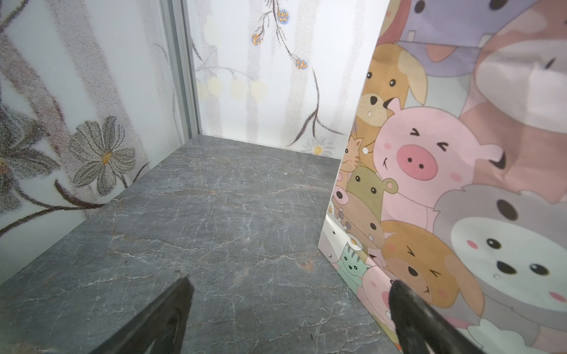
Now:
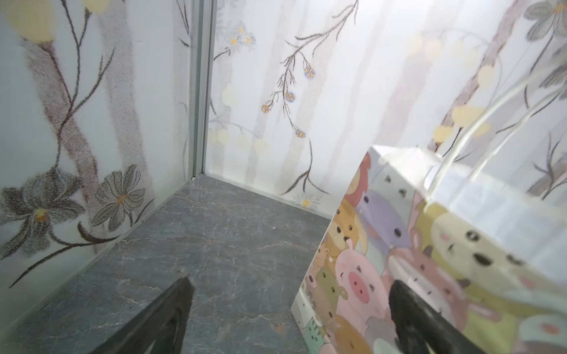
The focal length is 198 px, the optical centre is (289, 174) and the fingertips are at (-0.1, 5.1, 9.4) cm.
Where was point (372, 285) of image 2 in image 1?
[443, 142]
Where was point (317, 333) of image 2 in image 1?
[355, 260]
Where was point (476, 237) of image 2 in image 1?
out of view
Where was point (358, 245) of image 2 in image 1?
[410, 98]
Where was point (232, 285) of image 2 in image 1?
[245, 229]
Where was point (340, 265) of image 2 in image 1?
[382, 148]
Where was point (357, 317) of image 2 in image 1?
[417, 207]
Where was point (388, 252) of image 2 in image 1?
[475, 61]
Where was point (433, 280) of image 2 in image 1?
out of view
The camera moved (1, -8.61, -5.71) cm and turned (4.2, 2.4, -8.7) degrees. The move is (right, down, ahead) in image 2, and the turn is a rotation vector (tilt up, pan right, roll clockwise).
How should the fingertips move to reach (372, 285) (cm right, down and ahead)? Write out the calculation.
Same point in image 1: (443, 142)
Lens distortion: small, but non-square pixels can throw off triangulation
Depth ≈ 17.3 cm
Right of the camera ≈ 7.2 cm
Down from the camera ≈ 9.0 cm
From the fingertips = (right, down, depth) − fingertips = (7.2, 9.0, 17.3) − (-0.1, 5.1, 9.4) = (7.3, 3.9, 7.9) cm
Is that point where the fingertips would close? no
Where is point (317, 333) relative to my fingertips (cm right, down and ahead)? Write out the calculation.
Same point in image 1: (355, 260)
Lens distortion: small, but non-square pixels can throw off triangulation
Depth ≈ 25.4 cm
Right of the camera ≈ 3.5 cm
Down from the camera ≈ 19.1 cm
From the fingertips = (right, down, depth) − fingertips = (3.5, 19.1, 25.4) − (-0.1, 5.1, 9.4) = (3.6, 14.0, 16.0) cm
Is that point where the fingertips would close? no
